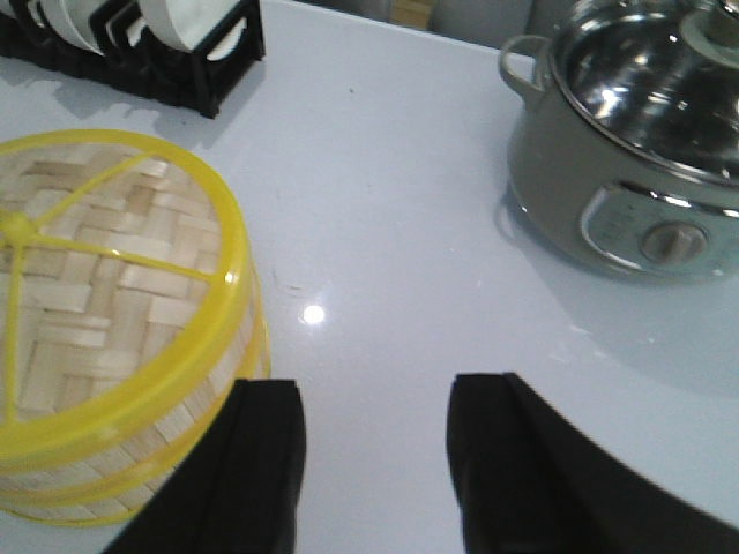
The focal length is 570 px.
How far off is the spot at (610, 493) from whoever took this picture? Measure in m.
0.074
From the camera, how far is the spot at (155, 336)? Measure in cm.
29.1
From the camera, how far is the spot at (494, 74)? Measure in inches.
26.1
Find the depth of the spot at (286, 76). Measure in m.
0.645
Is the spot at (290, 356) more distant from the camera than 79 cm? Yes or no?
no
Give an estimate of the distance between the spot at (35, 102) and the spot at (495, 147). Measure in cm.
48.3
